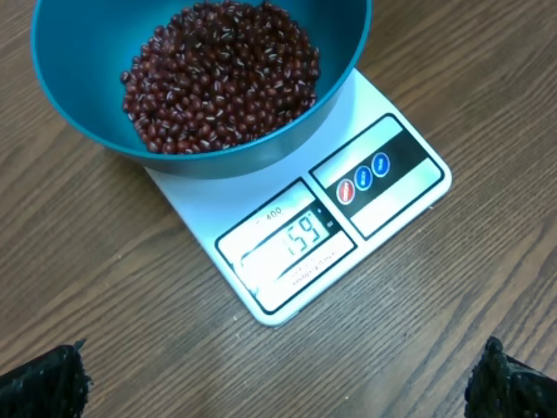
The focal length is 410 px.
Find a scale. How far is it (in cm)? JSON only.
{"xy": [287, 222], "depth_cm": 24.8}
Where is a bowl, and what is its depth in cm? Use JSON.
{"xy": [92, 32], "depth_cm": 23.4}
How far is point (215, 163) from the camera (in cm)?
18.4
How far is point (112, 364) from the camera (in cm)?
24.5
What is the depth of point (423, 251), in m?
0.256
